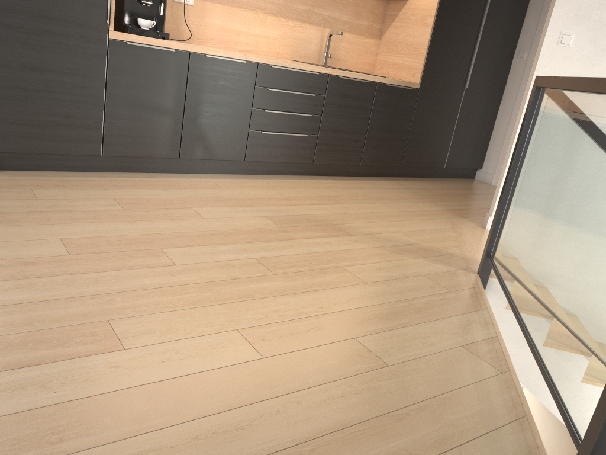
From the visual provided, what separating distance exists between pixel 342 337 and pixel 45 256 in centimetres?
119

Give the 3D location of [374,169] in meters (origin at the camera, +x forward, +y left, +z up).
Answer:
(4.65, -0.64, 0.51)

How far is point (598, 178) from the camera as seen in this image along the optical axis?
1.56 m

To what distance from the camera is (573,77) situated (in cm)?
192

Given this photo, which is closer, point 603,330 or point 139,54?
point 603,330

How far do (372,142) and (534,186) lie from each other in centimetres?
238

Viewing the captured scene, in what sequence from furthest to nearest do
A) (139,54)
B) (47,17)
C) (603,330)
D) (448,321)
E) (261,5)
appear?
(261,5) > (139,54) > (47,17) > (448,321) > (603,330)

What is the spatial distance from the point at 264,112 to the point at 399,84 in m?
1.31

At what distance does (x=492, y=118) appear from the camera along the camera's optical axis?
5.26 metres

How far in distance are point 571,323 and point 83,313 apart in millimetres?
1502

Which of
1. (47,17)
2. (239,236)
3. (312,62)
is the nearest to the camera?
(239,236)

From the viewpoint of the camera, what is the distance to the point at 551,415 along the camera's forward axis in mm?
4964

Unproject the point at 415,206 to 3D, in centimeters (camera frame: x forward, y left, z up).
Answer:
(389, -84, 16)

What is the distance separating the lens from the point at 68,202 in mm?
2675

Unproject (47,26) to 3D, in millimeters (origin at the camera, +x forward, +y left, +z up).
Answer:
(2823, 1377, 1077)

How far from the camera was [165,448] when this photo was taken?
1.21 meters

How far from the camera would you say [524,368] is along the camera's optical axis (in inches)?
113

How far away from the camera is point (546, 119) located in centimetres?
221

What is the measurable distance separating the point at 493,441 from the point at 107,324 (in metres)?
1.20

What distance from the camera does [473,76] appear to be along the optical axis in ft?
16.0

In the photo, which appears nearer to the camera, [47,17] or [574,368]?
[574,368]

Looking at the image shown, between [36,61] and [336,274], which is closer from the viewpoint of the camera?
[336,274]

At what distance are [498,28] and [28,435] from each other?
4957mm
